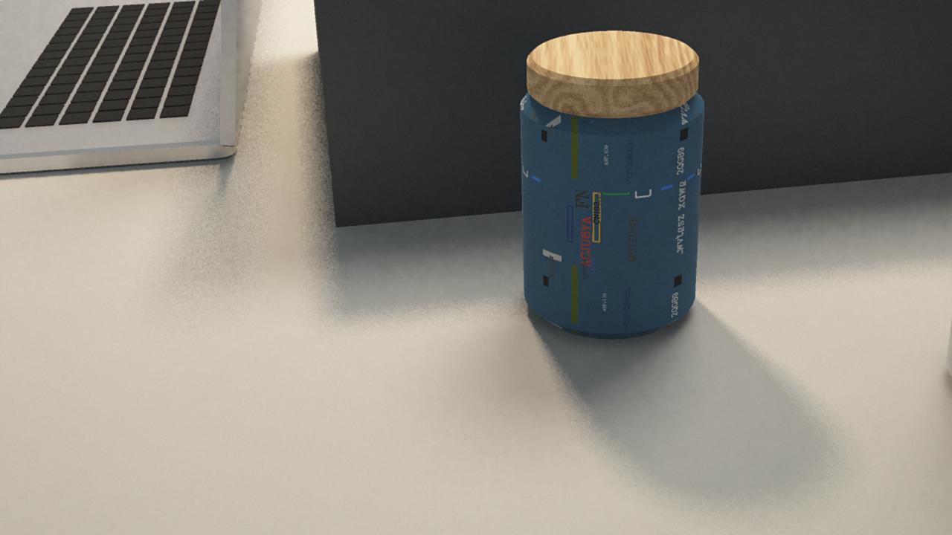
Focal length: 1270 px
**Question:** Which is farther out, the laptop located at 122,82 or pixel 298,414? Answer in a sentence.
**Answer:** The laptop located at 122,82 is more distant.

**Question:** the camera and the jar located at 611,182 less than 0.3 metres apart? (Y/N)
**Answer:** N

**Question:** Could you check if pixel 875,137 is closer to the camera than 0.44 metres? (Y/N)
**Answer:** N

